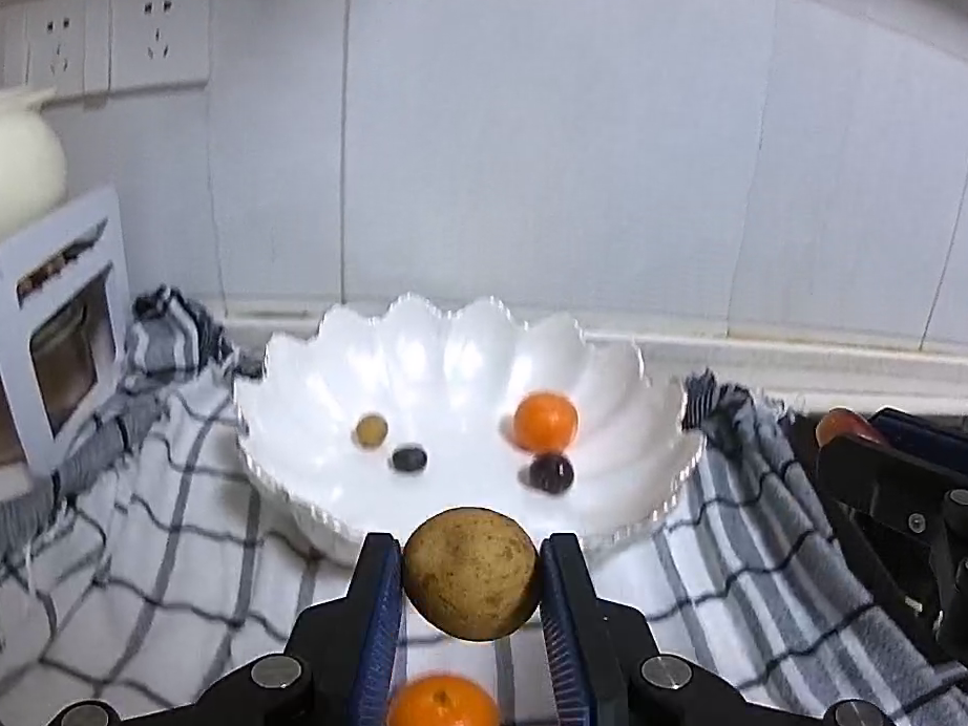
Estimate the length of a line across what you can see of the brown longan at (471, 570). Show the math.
True span ≈ 2.6 cm
Edge pixels: (471, 508), (471, 641)
Span in the image = 641 − 508 = 133 px
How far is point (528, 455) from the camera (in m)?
0.45
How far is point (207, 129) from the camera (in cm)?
45.5
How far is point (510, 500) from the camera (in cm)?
40.7
